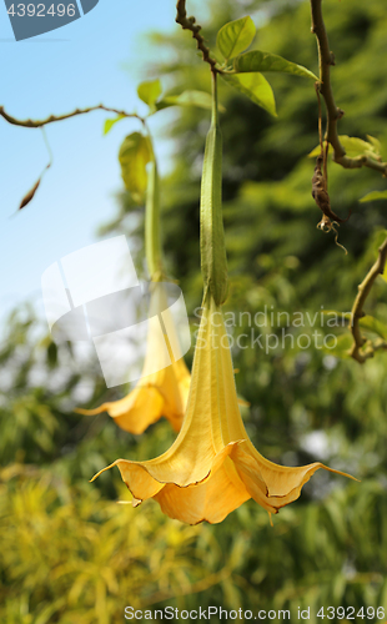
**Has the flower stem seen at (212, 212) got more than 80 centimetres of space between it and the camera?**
nope

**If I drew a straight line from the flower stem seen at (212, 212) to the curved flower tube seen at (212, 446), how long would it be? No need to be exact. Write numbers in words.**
seventeen centimetres

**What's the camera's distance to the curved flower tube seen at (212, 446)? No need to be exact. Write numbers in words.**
forty-seven centimetres

